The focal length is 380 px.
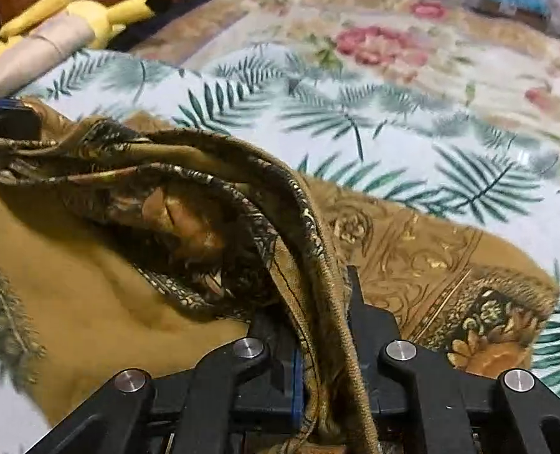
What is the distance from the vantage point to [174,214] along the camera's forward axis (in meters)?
0.129

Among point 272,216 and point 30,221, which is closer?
point 272,216

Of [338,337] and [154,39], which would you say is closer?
[338,337]

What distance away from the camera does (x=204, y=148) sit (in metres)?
0.125

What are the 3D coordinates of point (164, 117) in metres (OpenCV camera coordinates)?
(-0.092, -0.083, 0.282)

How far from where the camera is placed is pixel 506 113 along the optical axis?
0.661 m

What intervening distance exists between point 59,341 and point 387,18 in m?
1.130

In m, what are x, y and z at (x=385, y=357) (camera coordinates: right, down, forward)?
(0.023, 0.030, 0.081)

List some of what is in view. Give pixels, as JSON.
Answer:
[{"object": "yellow plush toy", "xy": [85, 11]}]

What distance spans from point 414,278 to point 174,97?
24.2 centimetres

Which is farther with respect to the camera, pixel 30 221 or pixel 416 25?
pixel 416 25

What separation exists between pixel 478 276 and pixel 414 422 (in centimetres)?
9.5

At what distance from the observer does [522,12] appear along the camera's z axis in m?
1.170

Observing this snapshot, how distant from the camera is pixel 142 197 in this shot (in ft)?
0.438

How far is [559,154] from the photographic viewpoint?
1.876ft

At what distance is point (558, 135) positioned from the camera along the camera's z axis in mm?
606

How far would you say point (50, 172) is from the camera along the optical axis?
15.5cm

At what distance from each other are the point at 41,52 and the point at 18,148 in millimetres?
302
